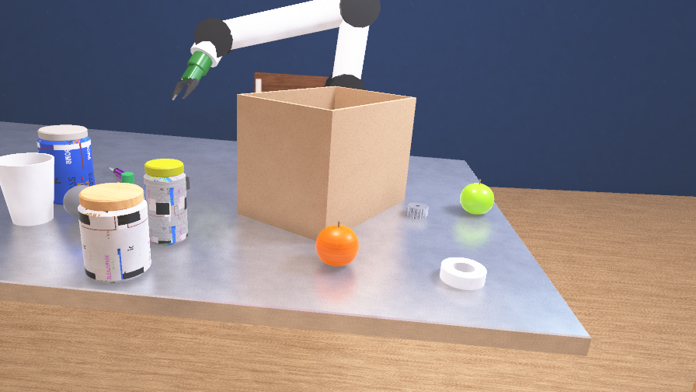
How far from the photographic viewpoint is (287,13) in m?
1.211

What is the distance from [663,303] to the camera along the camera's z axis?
214.0cm

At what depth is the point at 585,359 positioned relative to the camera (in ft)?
5.603

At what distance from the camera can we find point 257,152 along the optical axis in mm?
817

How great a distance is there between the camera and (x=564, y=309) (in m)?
0.640

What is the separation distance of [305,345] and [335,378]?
0.192 meters

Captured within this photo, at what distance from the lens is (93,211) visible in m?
0.587

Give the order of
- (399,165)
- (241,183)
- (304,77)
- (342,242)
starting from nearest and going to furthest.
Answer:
(342,242) → (241,183) → (399,165) → (304,77)

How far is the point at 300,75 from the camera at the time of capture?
2.249 m

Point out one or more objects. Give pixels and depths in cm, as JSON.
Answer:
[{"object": "cup", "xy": [28, 187], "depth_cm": 74.2}, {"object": "jar", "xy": [114, 232], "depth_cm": 59.5}, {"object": "gear", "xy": [417, 210], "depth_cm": 91.6}]

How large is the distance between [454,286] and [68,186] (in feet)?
2.275

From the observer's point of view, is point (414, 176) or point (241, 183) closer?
point (241, 183)

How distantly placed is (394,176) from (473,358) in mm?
1007

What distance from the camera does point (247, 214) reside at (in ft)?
2.846

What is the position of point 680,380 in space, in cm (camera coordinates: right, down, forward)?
(115.0, 63.9, 163.4)

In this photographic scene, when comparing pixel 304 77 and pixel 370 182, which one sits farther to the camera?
pixel 304 77

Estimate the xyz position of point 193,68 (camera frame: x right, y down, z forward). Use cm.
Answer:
(-40.2, -33.1, 122.9)

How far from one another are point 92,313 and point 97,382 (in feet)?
1.311
